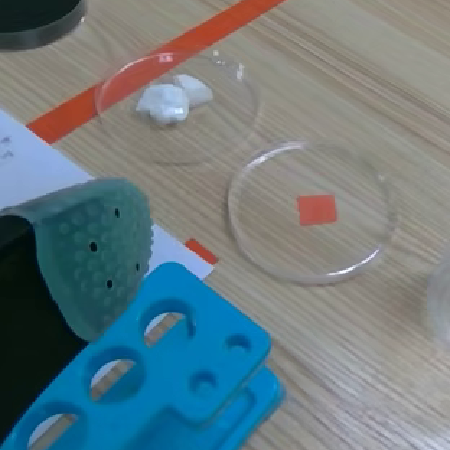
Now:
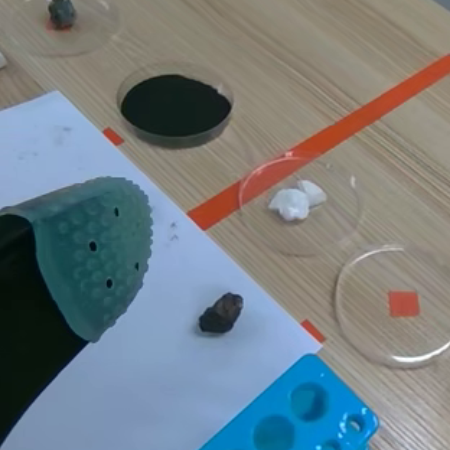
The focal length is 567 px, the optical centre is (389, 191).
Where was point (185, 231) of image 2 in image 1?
[22, 146]
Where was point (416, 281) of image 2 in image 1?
[331, 183]
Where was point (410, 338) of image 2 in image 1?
[328, 248]
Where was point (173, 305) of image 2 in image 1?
hidden
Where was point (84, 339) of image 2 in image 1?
on the gripper
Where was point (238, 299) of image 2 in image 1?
hidden
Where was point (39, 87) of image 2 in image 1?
out of view
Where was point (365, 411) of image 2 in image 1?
[251, 328]
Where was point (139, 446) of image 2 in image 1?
out of view
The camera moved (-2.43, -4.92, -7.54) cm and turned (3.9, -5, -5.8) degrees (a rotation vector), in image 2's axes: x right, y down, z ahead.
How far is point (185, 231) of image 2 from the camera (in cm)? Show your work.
Same point in image 1: (22, 146)
Lens distortion: too large to triangulate
Depth by eye ≈ 39.0 cm
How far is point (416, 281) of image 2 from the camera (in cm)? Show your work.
Same point in image 1: (331, 183)
Lens distortion: small
With the camera's turn undone = (331, 183) rotated by (-3.9, 5, 5.8) degrees = (380, 218)
Parallax in y = 218 − 281 = -63 px
Pixels from centre = 218 − 191 = 27 px
Depth = (focal length × move down − pixels from centre × move ahead) / parallax = (567 × (-4.92) − 27 × (-7.54)) / (-63) = (-2789.64 − (-203.58)) / (-63) = -2586.06 / (-63) = 41.0 cm
